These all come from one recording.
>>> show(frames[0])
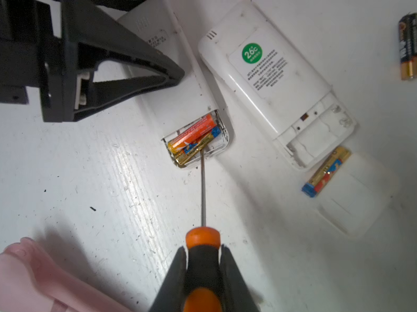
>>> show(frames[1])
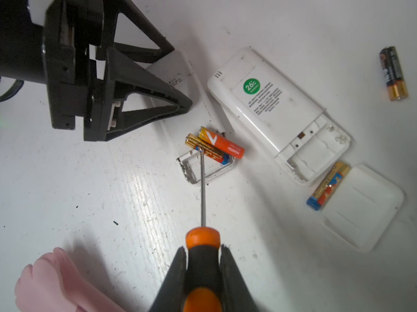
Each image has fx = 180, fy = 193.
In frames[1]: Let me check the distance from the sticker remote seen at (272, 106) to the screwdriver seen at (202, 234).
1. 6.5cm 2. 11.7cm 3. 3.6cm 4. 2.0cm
2

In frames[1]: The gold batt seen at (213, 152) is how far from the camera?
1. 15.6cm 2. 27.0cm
1

